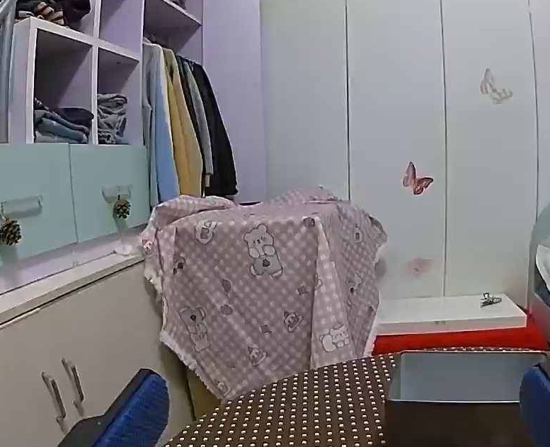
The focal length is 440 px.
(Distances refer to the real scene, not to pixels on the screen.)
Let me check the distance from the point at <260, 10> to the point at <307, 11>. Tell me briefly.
It's about 0.20 m.
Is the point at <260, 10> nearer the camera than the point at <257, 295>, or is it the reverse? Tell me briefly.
the point at <257, 295>
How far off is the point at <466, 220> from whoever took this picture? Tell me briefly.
Depth: 1.62 m.
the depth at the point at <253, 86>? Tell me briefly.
Maybe 1.68 m.
